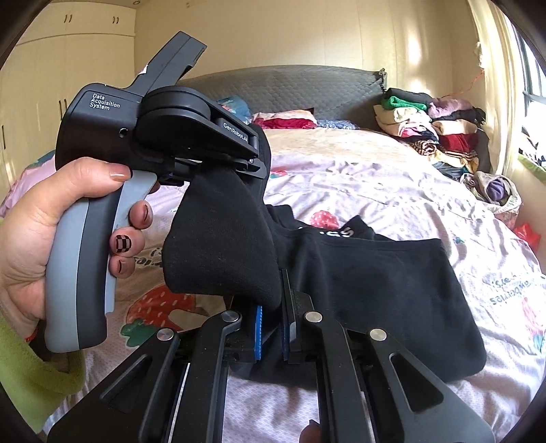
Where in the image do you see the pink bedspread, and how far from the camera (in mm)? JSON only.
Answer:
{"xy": [392, 190], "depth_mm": 465}

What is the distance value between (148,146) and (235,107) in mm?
1540

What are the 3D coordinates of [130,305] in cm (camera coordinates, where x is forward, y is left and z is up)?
(21.0, 18.2, -10.6)

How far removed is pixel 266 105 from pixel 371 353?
6.599 feet

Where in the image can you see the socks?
(222, 245)

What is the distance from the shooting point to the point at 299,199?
432 mm

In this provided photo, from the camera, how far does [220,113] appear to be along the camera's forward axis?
99mm

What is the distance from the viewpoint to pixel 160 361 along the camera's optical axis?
5.2cm

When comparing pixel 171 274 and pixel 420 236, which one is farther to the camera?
pixel 420 236

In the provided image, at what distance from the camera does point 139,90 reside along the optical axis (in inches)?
2.94

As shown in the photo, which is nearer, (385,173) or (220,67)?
(385,173)

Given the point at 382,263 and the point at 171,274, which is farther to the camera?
the point at 382,263

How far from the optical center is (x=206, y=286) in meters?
0.09

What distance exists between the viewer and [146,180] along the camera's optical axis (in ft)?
0.35

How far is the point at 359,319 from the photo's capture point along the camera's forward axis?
170 mm

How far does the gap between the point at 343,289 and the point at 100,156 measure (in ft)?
0.75

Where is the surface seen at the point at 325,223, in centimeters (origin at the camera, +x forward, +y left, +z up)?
(36.2, -9.5, 0.0)

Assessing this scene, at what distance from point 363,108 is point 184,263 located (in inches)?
79.51

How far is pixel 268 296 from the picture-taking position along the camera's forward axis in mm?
93
